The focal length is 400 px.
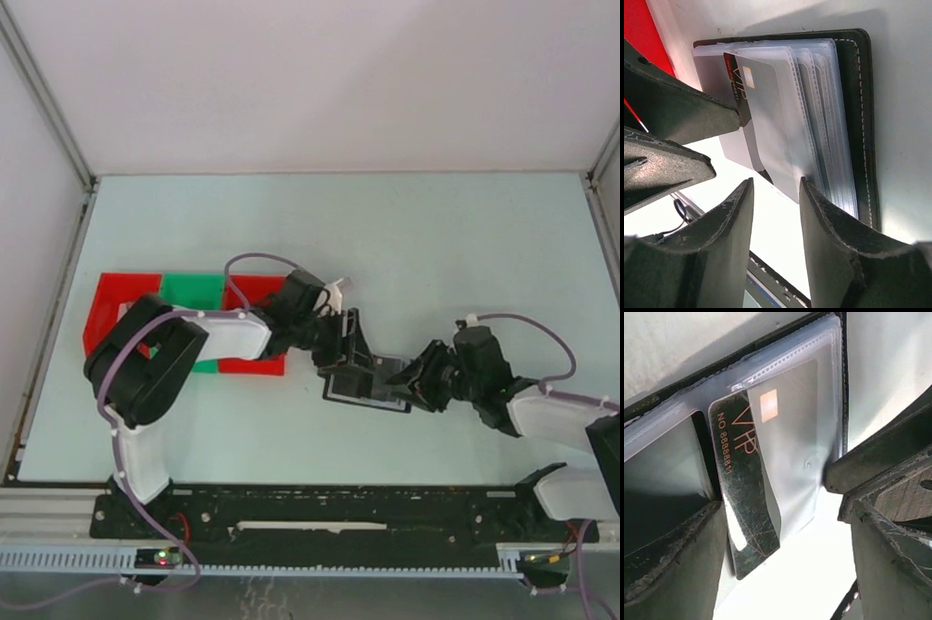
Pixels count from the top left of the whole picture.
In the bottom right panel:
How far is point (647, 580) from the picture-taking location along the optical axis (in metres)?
0.08

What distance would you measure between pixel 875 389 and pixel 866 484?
0.317 ft

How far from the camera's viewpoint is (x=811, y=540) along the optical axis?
0.790ft

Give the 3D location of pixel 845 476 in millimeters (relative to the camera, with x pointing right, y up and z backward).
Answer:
(34, -5, -197)

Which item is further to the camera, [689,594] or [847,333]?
[847,333]

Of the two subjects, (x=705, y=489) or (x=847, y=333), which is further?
(x=847, y=333)

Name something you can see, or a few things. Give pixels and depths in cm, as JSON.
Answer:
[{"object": "dark glossy credit card", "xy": [745, 487], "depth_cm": 15.5}]

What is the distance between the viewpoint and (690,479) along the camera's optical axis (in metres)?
0.14

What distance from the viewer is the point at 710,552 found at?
120 mm

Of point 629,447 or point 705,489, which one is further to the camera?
point 705,489

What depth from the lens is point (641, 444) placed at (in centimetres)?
11.9

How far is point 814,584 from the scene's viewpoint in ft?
0.86

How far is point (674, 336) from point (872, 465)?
115 millimetres

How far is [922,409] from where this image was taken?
0.632ft

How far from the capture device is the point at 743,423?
0.465ft

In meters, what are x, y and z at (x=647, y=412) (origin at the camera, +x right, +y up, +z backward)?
(-0.040, 0.016, -0.122)

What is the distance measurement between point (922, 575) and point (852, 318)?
6.14 inches

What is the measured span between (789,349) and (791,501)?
0.231 feet
